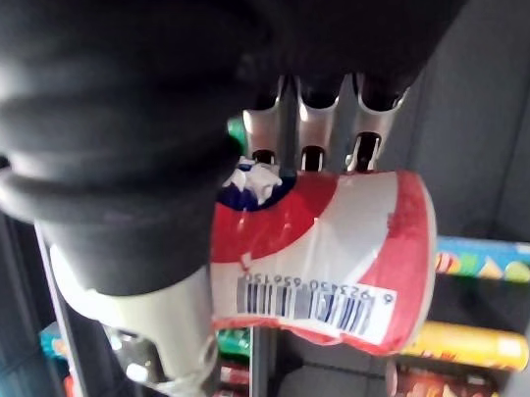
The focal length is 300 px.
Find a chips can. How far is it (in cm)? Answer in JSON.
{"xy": [329, 259], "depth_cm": 9.1}
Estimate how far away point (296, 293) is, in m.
0.092
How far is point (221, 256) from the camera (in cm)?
9.4
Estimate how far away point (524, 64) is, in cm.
54.9
